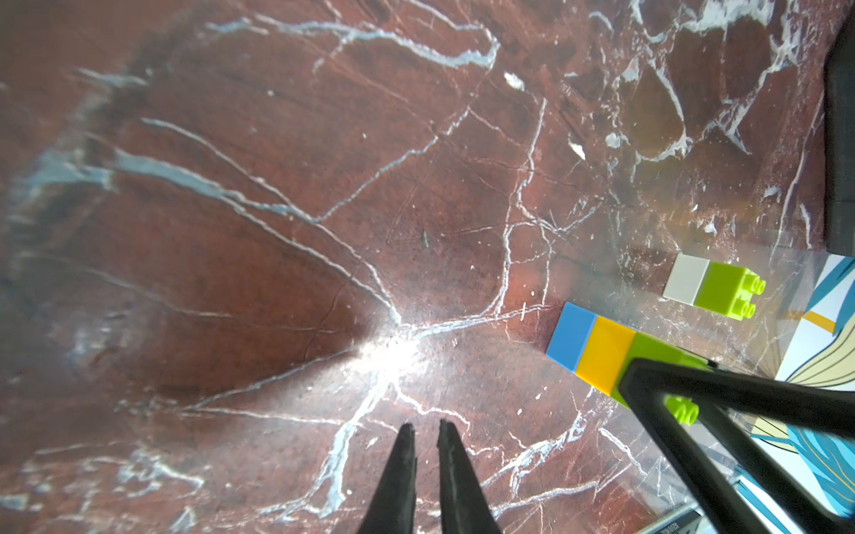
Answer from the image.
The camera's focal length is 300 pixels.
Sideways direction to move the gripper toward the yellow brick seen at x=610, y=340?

Right.

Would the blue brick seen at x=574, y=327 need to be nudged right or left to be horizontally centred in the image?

Left.

